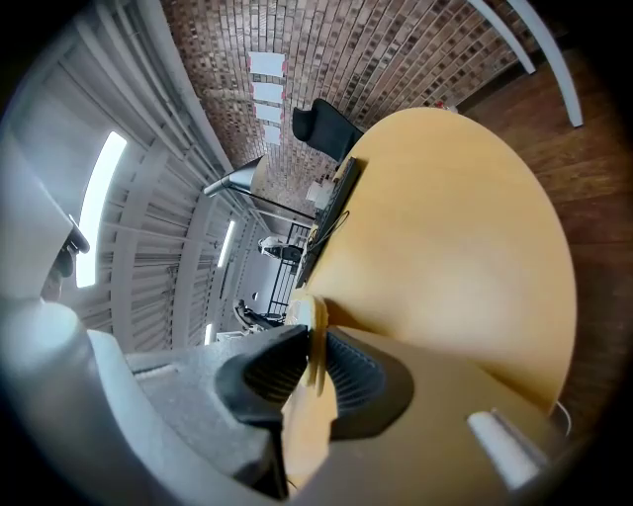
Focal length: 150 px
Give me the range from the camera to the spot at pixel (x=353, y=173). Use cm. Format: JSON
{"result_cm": 28.5}
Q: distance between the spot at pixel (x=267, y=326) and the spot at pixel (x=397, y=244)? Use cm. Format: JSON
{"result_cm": 197.9}
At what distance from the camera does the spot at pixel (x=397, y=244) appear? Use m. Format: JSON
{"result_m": 0.135}
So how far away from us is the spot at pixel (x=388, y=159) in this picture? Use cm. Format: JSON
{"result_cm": 18.8}
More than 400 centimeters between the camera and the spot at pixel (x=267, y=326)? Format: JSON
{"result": false}
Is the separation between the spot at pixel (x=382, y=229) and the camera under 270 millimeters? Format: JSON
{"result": true}
